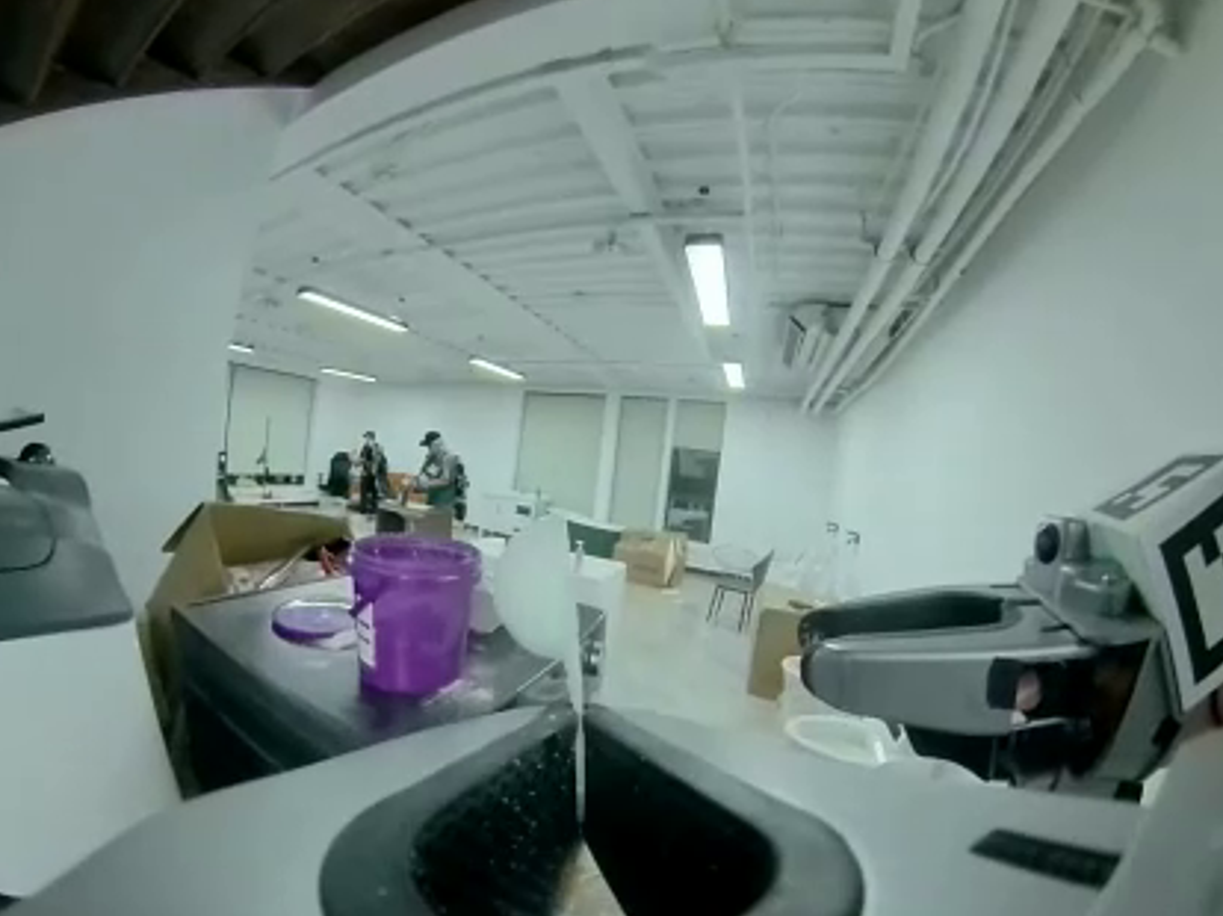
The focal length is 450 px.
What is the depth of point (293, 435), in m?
4.640
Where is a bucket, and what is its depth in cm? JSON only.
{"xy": [409, 580], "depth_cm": 47.2}
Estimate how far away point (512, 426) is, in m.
5.269
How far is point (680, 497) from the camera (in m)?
4.957
